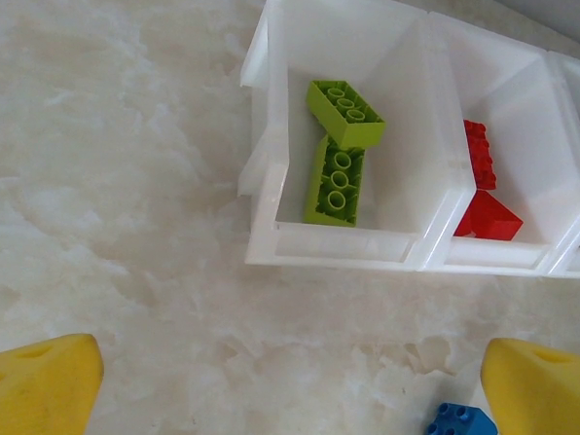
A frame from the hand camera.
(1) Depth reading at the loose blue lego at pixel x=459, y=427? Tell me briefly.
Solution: 239 mm.
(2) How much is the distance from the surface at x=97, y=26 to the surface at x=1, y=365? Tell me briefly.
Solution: Just about 267 mm.
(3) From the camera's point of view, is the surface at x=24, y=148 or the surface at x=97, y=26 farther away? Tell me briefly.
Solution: Farther: the surface at x=97, y=26
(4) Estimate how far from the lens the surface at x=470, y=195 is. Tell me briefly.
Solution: Looks like 234 mm.
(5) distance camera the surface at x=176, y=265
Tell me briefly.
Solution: 235 mm, roughly.
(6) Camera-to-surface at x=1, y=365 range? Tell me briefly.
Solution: The surface at x=1, y=365 sits about 74 mm away.
